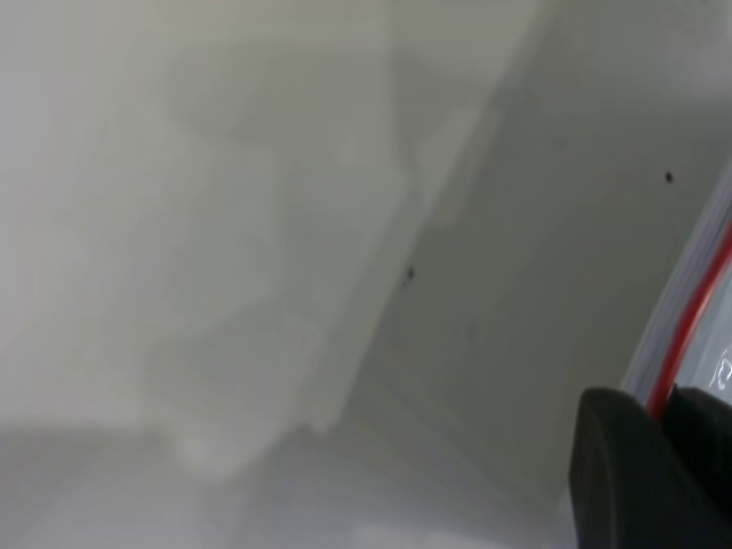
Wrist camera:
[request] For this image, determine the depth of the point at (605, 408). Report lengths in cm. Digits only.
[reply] 12.1
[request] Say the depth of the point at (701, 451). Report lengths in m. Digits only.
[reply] 0.106
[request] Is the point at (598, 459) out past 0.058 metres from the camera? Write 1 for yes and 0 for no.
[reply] 1
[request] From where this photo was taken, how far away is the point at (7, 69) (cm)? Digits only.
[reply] 16.6
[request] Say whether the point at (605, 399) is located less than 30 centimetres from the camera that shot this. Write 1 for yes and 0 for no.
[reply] 1
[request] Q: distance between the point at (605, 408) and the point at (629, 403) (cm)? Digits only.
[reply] 0.4
